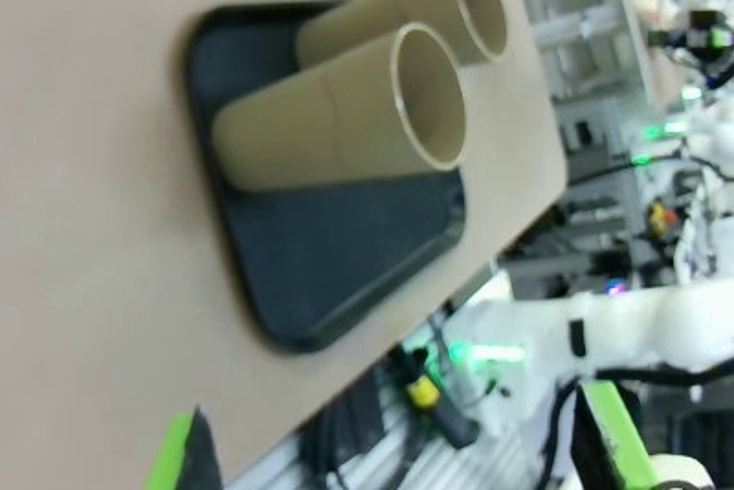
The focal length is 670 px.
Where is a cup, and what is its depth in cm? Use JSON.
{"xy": [378, 112], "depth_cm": 35.3}
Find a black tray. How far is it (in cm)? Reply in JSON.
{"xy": [322, 252], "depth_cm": 52.0}
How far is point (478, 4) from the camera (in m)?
0.495
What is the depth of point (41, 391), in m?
0.319
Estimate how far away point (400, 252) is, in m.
0.609
